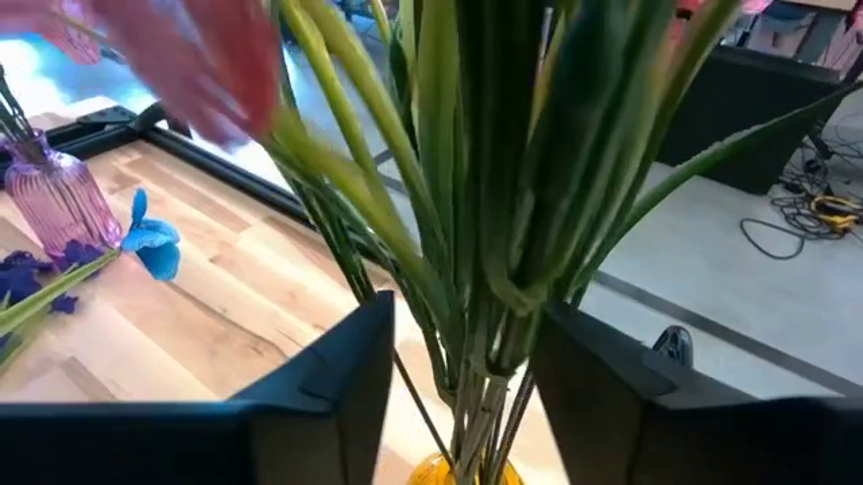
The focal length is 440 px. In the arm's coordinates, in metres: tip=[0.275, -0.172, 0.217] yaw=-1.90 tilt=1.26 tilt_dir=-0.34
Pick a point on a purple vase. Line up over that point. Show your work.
Purple vase: pixel (51, 187)
Spot straight below the gripper: (471, 311)
Gap right in the image: about -0.335 m
Gap up in the image: about 0.244 m
Image right, in the arm's axes = (cos(yaw), sin(yaw)) = (cos(-1.90), sin(-1.90)) = (-0.323, -0.946)
Image up, in the arm's axes = (-sin(yaw), cos(yaw)) = (0.946, -0.323)
Move = gap right * image right + gap up * image up = -0.335 * (-0.323, -0.946) + 0.244 * (0.946, -0.323) = (0.339, 0.238) m
New position = tip + move = (0.275, -0.172) + (0.339, 0.238) = (0.614, 0.066) m
Distance to move = sqrt(0.339^2 + 0.238^2) = 0.414 m
Already lined up (within 0.02 m)? 0.414 >= 0.02, so no
